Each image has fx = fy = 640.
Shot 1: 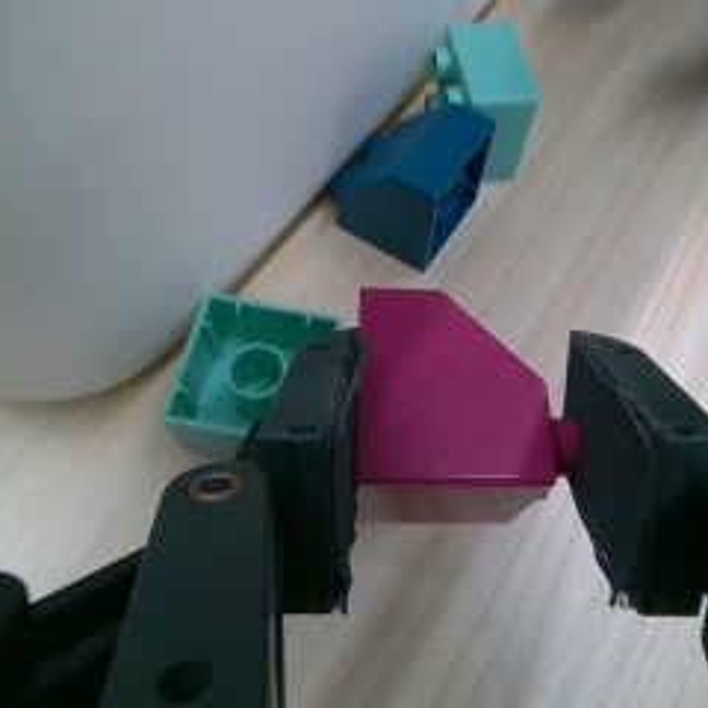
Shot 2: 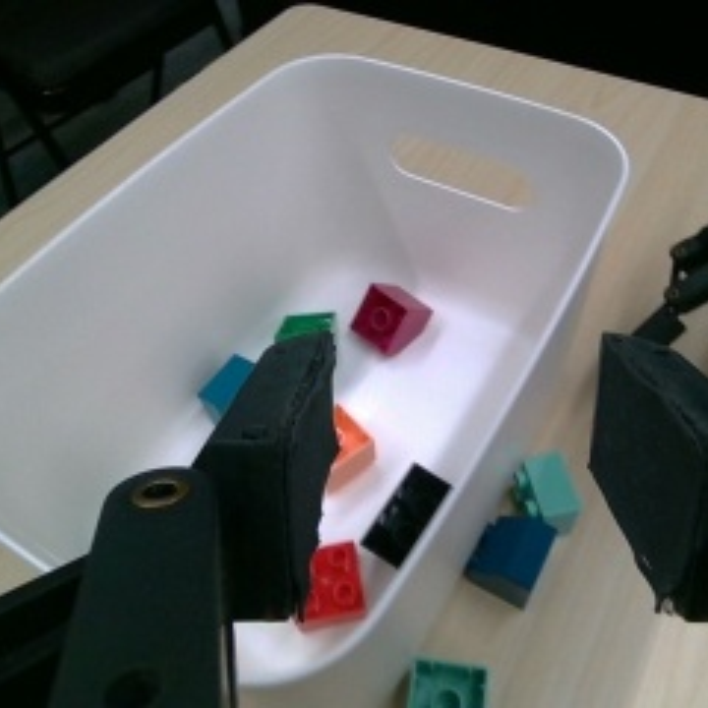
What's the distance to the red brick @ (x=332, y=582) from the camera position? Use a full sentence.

The camera is separated from the red brick @ (x=332, y=582) by 0.292 m.

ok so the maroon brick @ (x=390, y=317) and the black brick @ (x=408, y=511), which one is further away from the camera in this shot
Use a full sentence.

Of the maroon brick @ (x=390, y=317) and the black brick @ (x=408, y=511), the one with the larger depth is the maroon brick.

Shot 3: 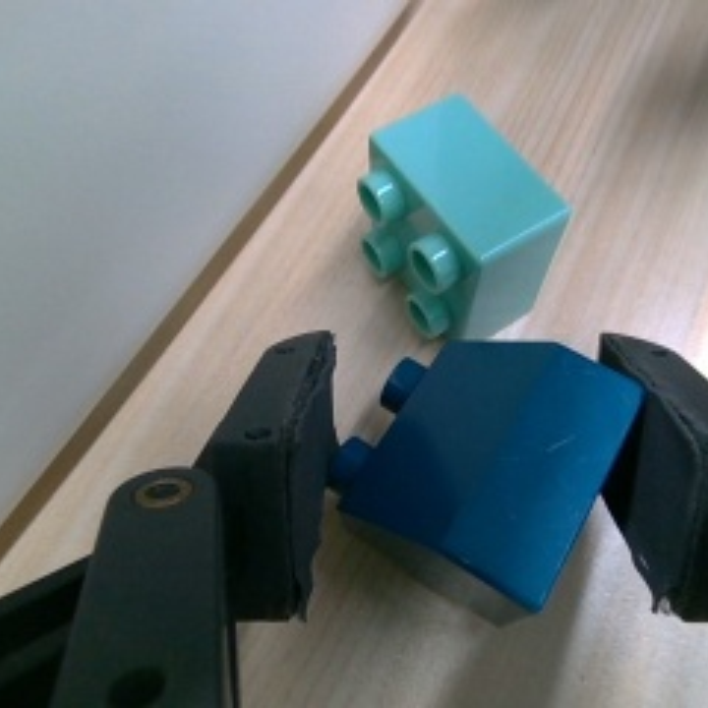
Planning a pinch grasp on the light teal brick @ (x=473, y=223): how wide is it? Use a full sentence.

In reality, the light teal brick @ (x=473, y=223) is 0.033 m wide.

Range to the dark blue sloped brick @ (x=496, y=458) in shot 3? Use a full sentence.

Looking through the camera, the dark blue sloped brick @ (x=496, y=458) in shot 3 is about 0.070 m away.

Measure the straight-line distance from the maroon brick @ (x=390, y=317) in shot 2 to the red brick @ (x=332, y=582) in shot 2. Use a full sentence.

Measured in 3D, the distance from the maroon brick @ (x=390, y=317) in shot 2 to the red brick @ (x=332, y=582) in shot 2 is 0.152 m.

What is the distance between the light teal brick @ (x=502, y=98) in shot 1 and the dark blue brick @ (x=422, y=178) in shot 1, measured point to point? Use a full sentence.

Measured in 3D, the distance from the light teal brick @ (x=502, y=98) in shot 1 to the dark blue brick @ (x=422, y=178) in shot 1 is 0.035 m.

